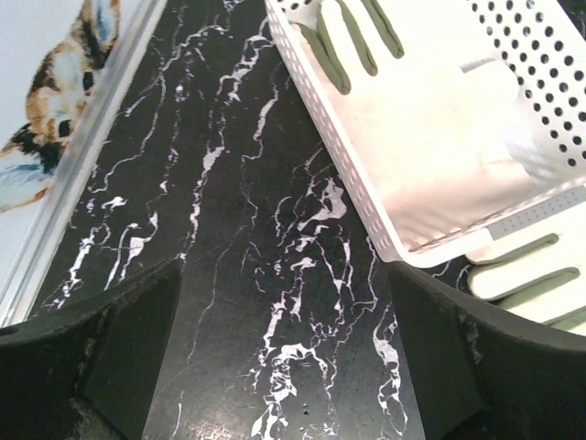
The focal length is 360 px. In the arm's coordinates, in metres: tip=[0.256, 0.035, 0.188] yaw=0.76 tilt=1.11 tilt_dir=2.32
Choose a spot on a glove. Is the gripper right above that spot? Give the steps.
Glove: pixel (419, 118)
Where the gripper would land: (283, 290)
Gap right in the image ~ 0.123 m
Gap up in the image ~ 0.155 m
Image right, in the arm's axes = (cos(yaw), sin(yaw)) = (cos(0.76), sin(0.76)) = (0.725, 0.689)
Image up, in the arm's axes = (-sin(yaw), cos(yaw)) = (-0.689, 0.725)
Move = gap right * image right + gap up * image up = 0.123 * (0.725, 0.689) + 0.155 * (-0.689, 0.725) = (-0.018, 0.197) m
New position = tip + move = (0.256, 0.035) + (-0.018, 0.197) = (0.238, 0.232) m
Distance to move = sqrt((-0.018)**2 + 0.197**2) = 0.198 m
Lined up (within 0.02 m)? 0.198 >= 0.02, so no
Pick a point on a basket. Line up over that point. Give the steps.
Basket: pixel (534, 36)
Where the gripper would land: (283, 290)
Gap right in the image ~ 0.215 m
Gap up in the image ~ 0.215 m
Image right, in the arm's axes = (cos(yaw), sin(yaw)) = (cos(0.76), sin(0.76)) = (0.725, 0.689)
Image up, in the arm's axes = (-sin(yaw), cos(yaw)) = (-0.689, 0.725)
Move = gap right * image right + gap up * image up = 0.215 * (0.725, 0.689) + 0.215 * (-0.689, 0.725) = (0.008, 0.304) m
New position = tip + move = (0.256, 0.035) + (0.008, 0.304) = (0.264, 0.339) m
Distance to move = sqrt(0.008**2 + 0.304**2) = 0.304 m
Lined up before the move (within 0.02 m)? 0.304 >= 0.02, so no
